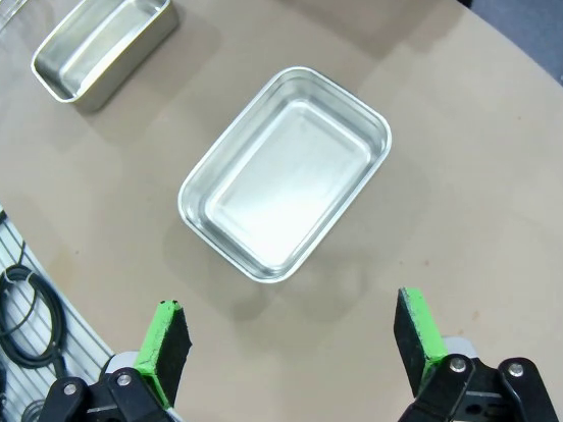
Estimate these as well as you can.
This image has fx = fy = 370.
So how far away from us is the spot at column 338, row 411 in this picture? Answer: Its depth is about 34.3 centimeters.
So how far away from us is the spot at column 195, row 140 in this picture? Answer: Its depth is about 39.2 centimeters.
So how far away from us is the spot at column 425, row 188 in this picture? Answer: Its depth is about 36.6 centimeters.
